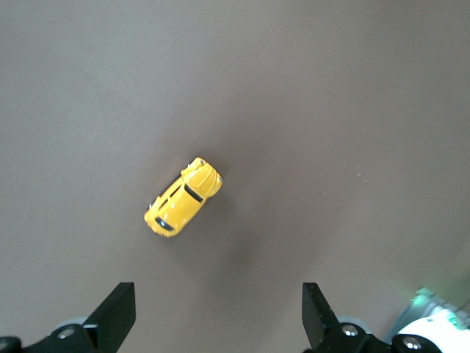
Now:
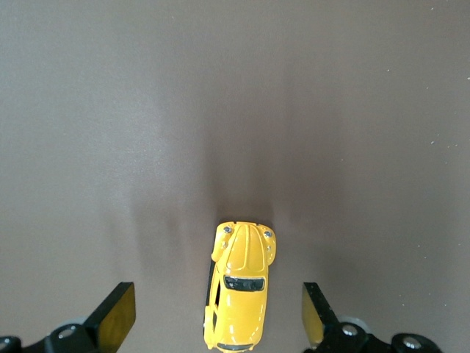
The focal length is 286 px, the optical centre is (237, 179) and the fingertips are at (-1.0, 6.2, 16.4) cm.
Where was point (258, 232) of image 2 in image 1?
[215, 174]
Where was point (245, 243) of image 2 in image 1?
[206, 175]
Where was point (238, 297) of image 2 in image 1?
[187, 197]
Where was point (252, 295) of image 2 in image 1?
[193, 202]
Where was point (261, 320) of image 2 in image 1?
[188, 219]
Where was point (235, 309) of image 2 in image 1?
[180, 203]
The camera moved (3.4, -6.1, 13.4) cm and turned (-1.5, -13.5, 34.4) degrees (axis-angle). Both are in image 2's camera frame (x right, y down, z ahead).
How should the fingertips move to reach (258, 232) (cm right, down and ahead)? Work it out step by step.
Match in image 1: (215, 174)
Lens distortion: small
Corrected for the turn = (215, 174) rotated by (1.5, 13.5, -34.4) degrees = (278, 160)
Disparity in y = 160 - 232 = -72 px
Pixels from centre = 160 - 179 = -19 px
Depth = (focal length * move down - pixels from centre * move ahead) / disparity = (286 * (-6.1) - (-19) * 13.4) / (-72) = (-1744.6 - (-254.6)) / (-72) = -1490 / (-72) = 20.7 cm
Right of the camera = (x - centre x) * depth / focal length = (258 - 237) * 20.7 / 286 = 1.5 cm
Down from the camera = (y - centre y) * depth / focal length = (232 - 179) * 20.7 / 286 = 3.8 cm
Offset = (right, down, depth) - fingertips = (1.5, 3.8, 20.7) - (-1.0, 6.2, 16.4) = (2.5, -2.4, 4.3) cm
Between the fingers? no
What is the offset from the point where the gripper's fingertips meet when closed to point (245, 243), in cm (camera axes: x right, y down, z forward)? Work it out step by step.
Match in image 1: (206, 175)
Lens distortion: small
Corrected for the turn = (206, 175) rotated by (1.5, 13.5, -34.4) degrees = (271, 166)
Disparity in y = 166 - 243 = -77 px
Pixels from centre = 166 - 179 = -13 px
Depth = (focal length * move down - pixels from centre * move ahead) / disparity = (286 * (-6.1) - (-13) * 13.4) / (-77) = (-1744.6 - (-174.2)) / (-77) = -1570.4 / (-77) = 20.4 cm
Right of the camera = (x - centre x) * depth / focal length = (245 - 237) * 20.4 / 286 = 0.6 cm
Down from the camera = (y - centre y) * depth / focal length = (243 - 179) * 20.4 / 286 = 4.6 cm
Offset = (right, down, depth) - fingertips = (0.6, 4.6, 20.4) - (-1.0, 6.2, 16.4) = (1.6, -1.6, 4.0) cm
Between the fingers? no
